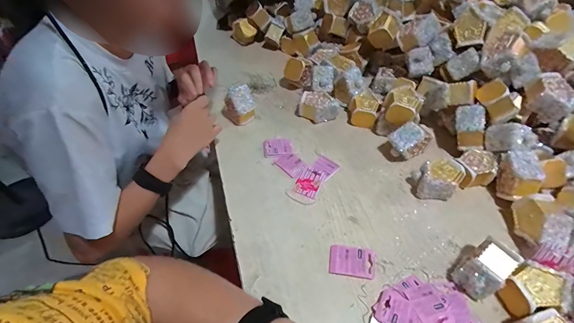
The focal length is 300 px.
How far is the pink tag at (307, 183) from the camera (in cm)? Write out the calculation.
Opposite edges: (316, 169), (303, 197)
Real size: about 5.8 cm
Apparent size = sqrt((316 - 303)^2 + (197 - 169)^2) = 31 px
Distance = focal length * real size / apparent size = 300 * 5.8 / 31 = 56.1 cm
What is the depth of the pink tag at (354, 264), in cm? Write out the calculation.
Opposite edges: (329, 258), (373, 264)
Real size: about 7.0 cm
Apparent size = sqrt((373 - 329)^2 + (264 - 258)^2) = 44 px
Distance = focal length * real size / apparent size = 300 * 7.0 / 44 = 47.7 cm
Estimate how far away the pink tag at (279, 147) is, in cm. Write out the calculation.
Opposite edges: (263, 150), (291, 145)
Real size: about 6.1 cm
Apparent size = sqrt((291 - 263)^2 + (150 - 145)^2) = 28 px
Distance = focal length * real size / apparent size = 300 * 6.1 / 28 = 65.4 cm
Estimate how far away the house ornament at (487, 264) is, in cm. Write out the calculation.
Opposite edges: (507, 247), (465, 293)
Real size: about 8.9 cm
Apparent size = sqrt((507 - 465)^2 + (293 - 247)^2) = 62 px
Distance = focal length * real size / apparent size = 300 * 8.9 / 62 = 43.1 cm
